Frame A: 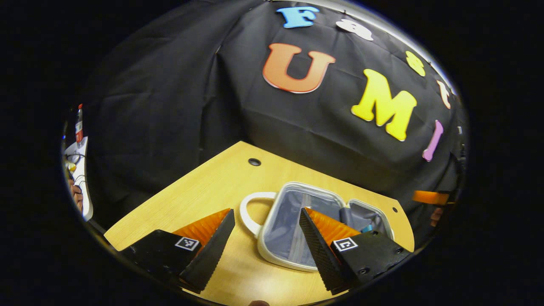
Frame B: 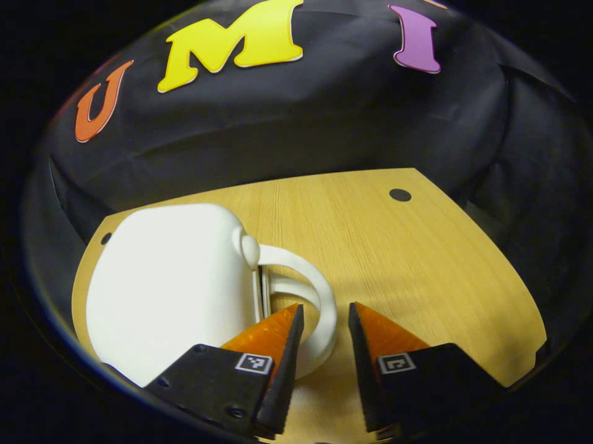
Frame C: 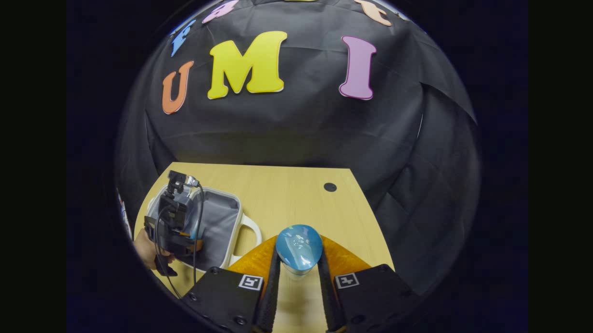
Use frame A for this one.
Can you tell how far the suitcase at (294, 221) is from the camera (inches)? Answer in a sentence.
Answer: Its depth is about 9.5 inches.
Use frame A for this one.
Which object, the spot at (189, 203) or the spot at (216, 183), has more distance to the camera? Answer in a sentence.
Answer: The spot at (216, 183) lies farther out.
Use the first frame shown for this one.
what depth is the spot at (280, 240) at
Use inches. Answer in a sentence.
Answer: It's roughly 7.4 inches from the lens.
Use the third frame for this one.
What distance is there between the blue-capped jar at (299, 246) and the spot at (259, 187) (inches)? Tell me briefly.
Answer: Just about 20.5 inches.
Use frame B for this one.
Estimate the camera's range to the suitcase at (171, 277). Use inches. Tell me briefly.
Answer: 5.6 inches, roughly.
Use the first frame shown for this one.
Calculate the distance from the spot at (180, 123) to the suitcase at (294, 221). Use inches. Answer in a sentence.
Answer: My estimate is 25.2 inches.
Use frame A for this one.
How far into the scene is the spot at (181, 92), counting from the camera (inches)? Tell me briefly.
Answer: About 16.9 inches from the camera.
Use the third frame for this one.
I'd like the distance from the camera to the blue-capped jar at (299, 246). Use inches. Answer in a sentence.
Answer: Its depth is about 3.9 inches.
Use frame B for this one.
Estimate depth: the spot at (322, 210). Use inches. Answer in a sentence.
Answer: The spot at (322, 210) sits about 15.4 inches away.
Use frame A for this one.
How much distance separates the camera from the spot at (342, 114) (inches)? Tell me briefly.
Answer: Approximately 19.5 inches.
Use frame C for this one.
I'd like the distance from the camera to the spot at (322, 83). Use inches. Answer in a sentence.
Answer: The depth is 21.5 inches.
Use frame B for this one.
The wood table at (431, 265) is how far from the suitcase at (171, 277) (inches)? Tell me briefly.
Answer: Close to 13.6 inches.
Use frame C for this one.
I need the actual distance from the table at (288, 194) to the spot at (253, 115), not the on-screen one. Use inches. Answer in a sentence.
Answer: The distance is about 15.5 inches.
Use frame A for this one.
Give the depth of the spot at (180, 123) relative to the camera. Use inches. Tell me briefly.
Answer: Around 20.4 inches.
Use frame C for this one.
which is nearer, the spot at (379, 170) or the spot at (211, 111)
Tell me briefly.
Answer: The spot at (211, 111).
